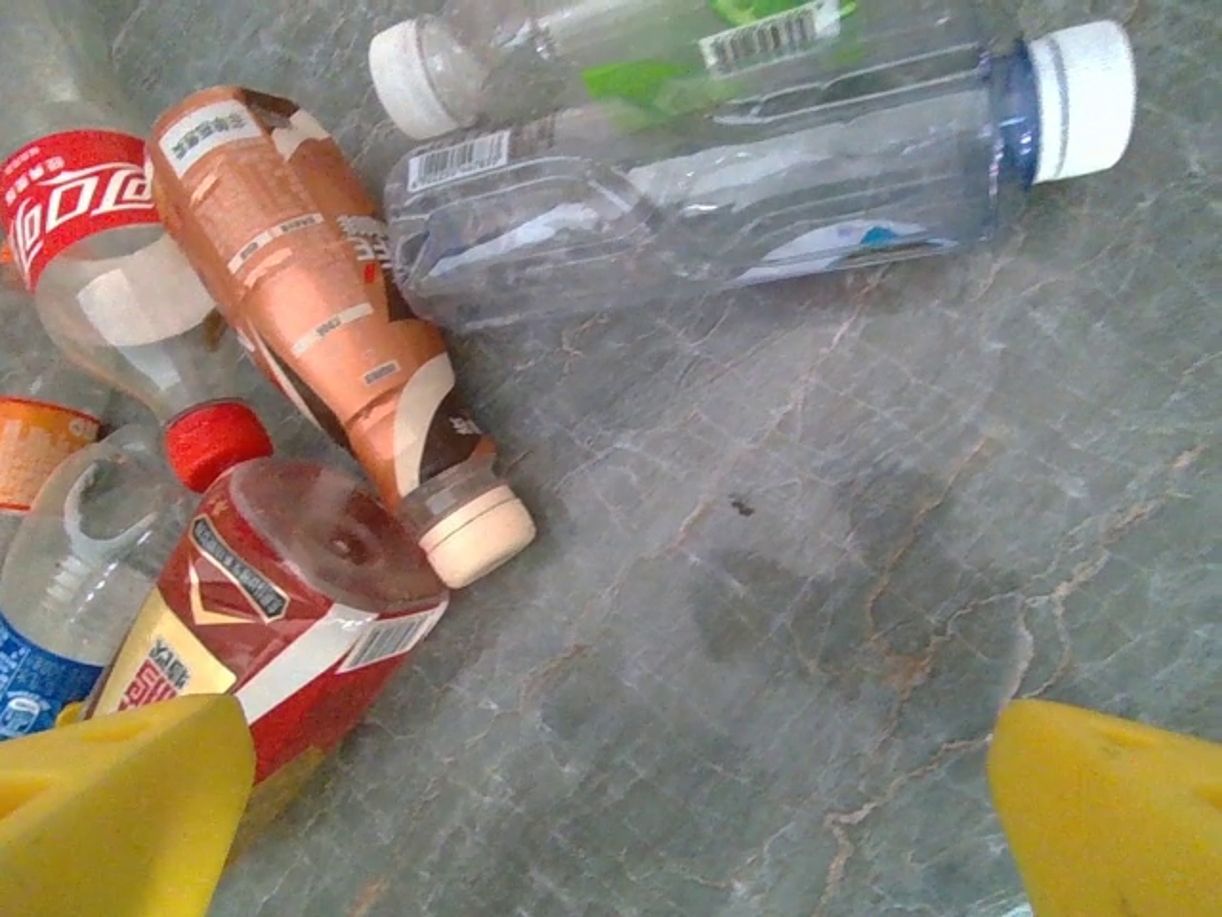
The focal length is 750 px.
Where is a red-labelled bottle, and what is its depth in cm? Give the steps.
Position in the image: (287, 612)
Edge pixels: (164, 566), (382, 685)
Size in pixels = sqrt((382 - 164)^2 + (685 - 566)^2) = 248 px
True size: about 6.9 cm
Depth = focal length * true size / size in pixels = 750 * 6.9 / 248 = 20.9 cm
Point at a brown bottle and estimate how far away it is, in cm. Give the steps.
Position in the image: (316, 287)
Edge pixels: (193, 97), (499, 565)
Size in pixels = sqrt((499 - 193)^2 + (565 - 97)^2) = 559 px
True size: about 16.5 cm
Depth = focal length * true size / size in pixels = 750 * 16.5 / 559 = 22.1 cm
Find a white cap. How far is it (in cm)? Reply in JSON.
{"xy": [1085, 104], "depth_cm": 15.9}
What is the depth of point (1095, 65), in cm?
15.7
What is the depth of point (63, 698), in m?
0.240
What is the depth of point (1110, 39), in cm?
15.8
